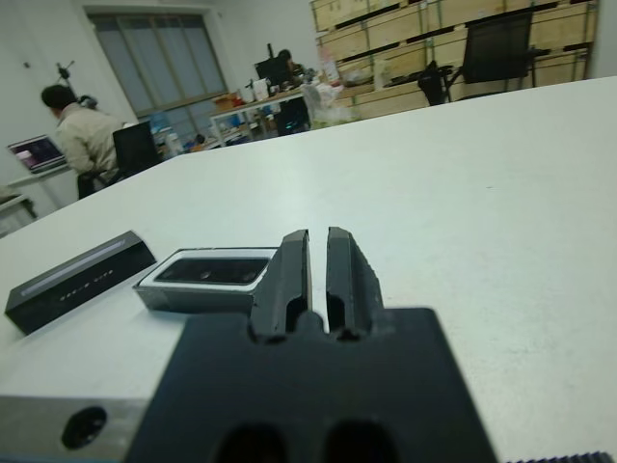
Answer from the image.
**Question:** The lid located at (74, 279) nearer to the lens than the box located at (155, 291)?
**Answer:** No.

**Question:** I need the actual distance from the lid located at (74, 279) to the point at (141, 107), not the on-screen one. No need to be exact.
**Answer:** 15 ft.

**Question:** I need the actual distance from the person located at (83, 135) to the box located at (155, 291), not the on-screen one. No need to be exact.
**Answer:** 7 ft.

**Question:** How far is the person located at (83, 135) from me, looking through this camera? No need to be exact.
**Answer:** 6 ft.

**Question:** What depth does the camera see the point at (320, 85) at? No need to be exact.
**Answer:** 9 ft.

